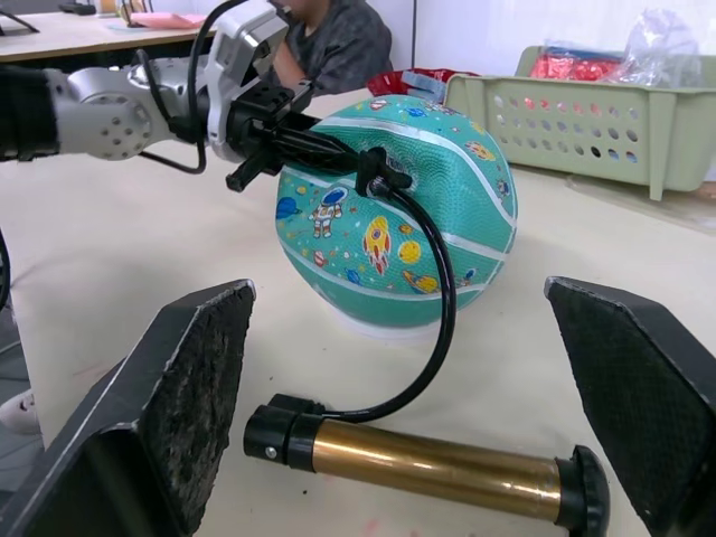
In this photo, does the spot at pixel column 597, row 410 lie less than 3.5 cm from the point the shot was taken from?
Answer: No
In this photo, does the spot at pixel column 383, row 206 lie less than 35 cm from the point the shot was taken from?
Answer: Yes
In this photo, does the spot at pixel column 290, row 436 lie less than 15 cm from the point the shot was taken from?
Answer: No
